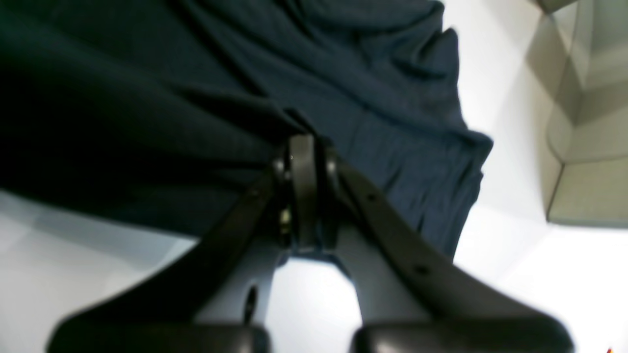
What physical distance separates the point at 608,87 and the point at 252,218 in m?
0.636

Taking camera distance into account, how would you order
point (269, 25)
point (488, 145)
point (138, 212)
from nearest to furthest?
1. point (138, 212)
2. point (269, 25)
3. point (488, 145)

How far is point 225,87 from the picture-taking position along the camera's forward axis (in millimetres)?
215

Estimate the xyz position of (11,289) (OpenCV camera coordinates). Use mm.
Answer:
(-176, 65, 152)

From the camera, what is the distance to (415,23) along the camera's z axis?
300 millimetres

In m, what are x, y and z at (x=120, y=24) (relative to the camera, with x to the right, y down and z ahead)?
(-0.136, -0.108, 0.187)

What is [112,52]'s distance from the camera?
184 mm

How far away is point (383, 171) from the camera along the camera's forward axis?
10.71 inches

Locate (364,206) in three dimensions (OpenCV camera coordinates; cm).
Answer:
(1.4, 0.9, 7.8)

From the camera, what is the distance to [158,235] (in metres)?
0.177

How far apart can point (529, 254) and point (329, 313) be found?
312 millimetres

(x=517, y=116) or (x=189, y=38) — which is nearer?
(x=189, y=38)

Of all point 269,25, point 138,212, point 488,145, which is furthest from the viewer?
point 488,145

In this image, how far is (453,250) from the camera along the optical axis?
12.04 inches

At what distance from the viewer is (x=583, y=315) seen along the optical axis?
42.2 centimetres

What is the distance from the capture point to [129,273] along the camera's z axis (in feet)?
0.578

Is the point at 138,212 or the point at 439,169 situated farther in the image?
the point at 439,169

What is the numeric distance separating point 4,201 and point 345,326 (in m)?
0.256

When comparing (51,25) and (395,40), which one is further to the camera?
(395,40)

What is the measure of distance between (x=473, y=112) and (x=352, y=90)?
18.2 centimetres

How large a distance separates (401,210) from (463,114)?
0.500 feet

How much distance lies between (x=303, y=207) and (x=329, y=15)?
0.224 m

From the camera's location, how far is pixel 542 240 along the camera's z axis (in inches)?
15.06
